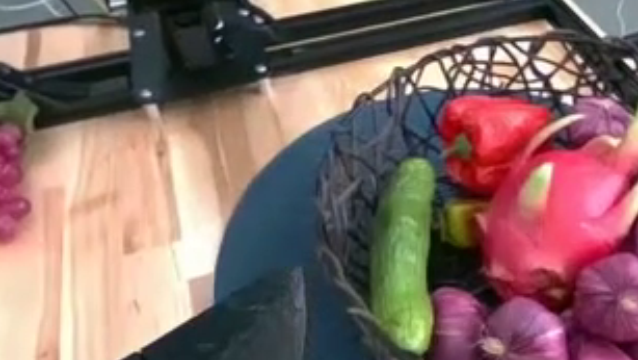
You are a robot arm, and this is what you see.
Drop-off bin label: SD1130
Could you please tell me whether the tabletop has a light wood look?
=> Yes, the tabletop has a light wood-grain look.
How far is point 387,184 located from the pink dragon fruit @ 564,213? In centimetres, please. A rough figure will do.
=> Roughly 13 centimetres in a straight line.
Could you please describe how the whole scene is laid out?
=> A dark woven container filled with colourful produce stands on the right, over a round dark blue surface. A bunch of reddish-purple grapes is partly visible at the left edge. Black rail-like equipment runs across the back.
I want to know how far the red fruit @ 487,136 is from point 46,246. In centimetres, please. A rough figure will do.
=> Roughly 34 centimetres.
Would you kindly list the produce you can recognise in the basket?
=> The basket holds a cucumber, a red pepper, a dragon fruit and several purple bulbs that look like onions or garlic.
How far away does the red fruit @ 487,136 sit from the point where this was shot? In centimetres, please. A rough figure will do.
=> It's roughly 45 centimetres from the lens.
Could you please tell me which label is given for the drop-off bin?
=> The label is SD1130.
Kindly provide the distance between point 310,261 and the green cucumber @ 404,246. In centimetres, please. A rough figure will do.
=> Somewhere around 12 centimetres.
